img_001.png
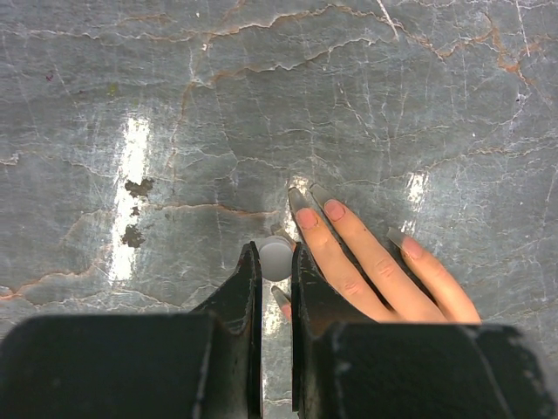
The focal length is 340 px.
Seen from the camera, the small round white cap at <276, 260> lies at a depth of 136mm.
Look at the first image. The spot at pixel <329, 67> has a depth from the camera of 178mm.
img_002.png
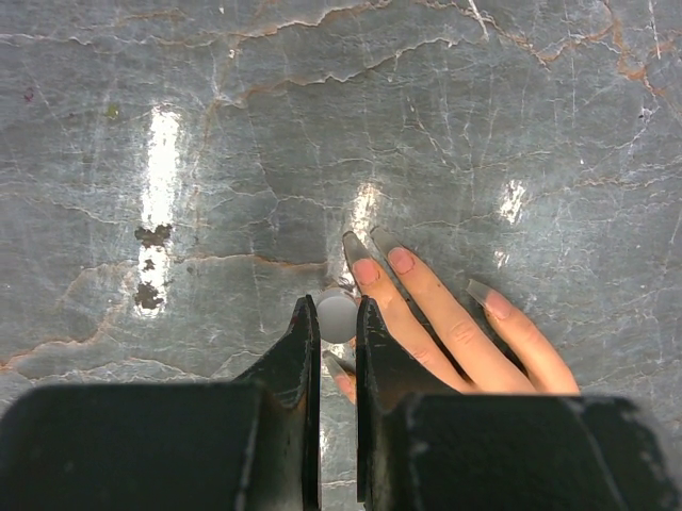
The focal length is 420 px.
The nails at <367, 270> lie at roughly 179mm from the camera.
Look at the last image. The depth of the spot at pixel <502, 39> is 172mm.
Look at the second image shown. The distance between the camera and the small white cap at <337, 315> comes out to 135mm.
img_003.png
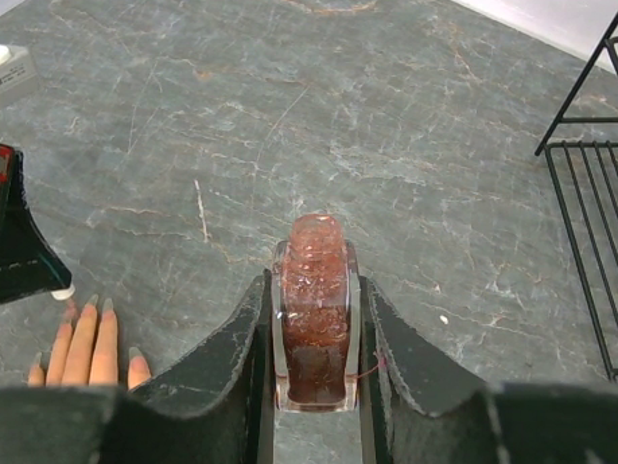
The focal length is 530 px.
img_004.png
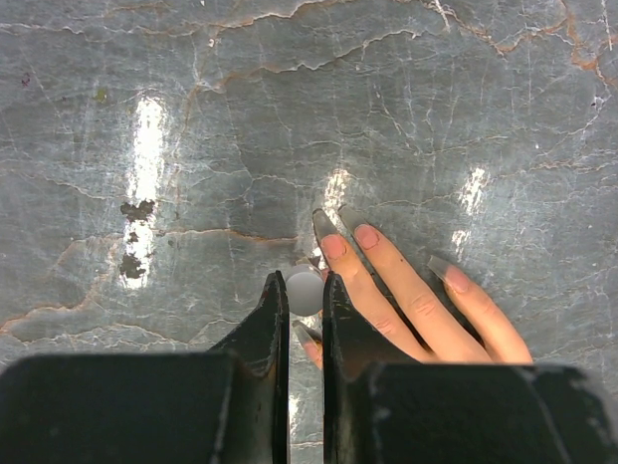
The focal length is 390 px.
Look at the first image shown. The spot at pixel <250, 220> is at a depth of 186mm.
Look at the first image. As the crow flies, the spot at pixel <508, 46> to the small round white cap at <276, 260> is 191mm.
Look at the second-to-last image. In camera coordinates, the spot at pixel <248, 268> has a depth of 449mm.
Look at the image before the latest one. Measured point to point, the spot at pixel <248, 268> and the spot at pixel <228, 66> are 242mm apart.
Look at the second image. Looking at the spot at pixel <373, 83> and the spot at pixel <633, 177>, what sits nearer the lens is the spot at pixel <373, 83>.
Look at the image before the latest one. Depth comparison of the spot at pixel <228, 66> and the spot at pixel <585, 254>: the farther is the spot at pixel <228, 66>.
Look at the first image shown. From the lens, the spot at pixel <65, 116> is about 155mm away.
